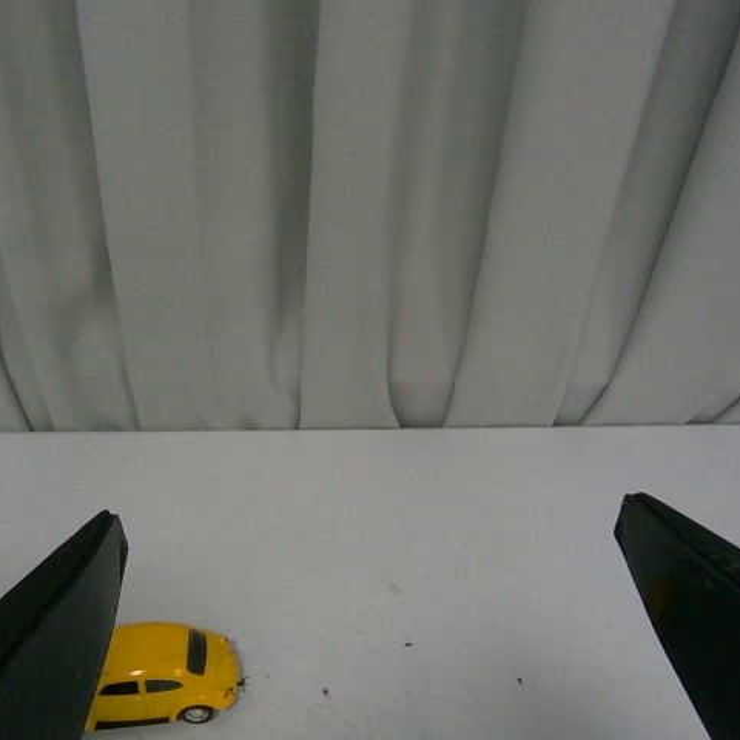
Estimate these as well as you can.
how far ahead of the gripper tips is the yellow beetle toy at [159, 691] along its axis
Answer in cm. Approx. 12cm.
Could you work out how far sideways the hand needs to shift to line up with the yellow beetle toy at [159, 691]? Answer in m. Roughly 0.08m to the left for the yellow beetle toy at [159, 691].
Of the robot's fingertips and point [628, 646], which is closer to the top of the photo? The robot's fingertips are closer to the top edge than point [628, 646].
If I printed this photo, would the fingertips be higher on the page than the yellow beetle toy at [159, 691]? Yes.
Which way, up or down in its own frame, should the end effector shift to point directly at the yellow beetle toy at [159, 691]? In gripper coordinates, the vertical direction toward the yellow beetle toy at [159, 691] is down.
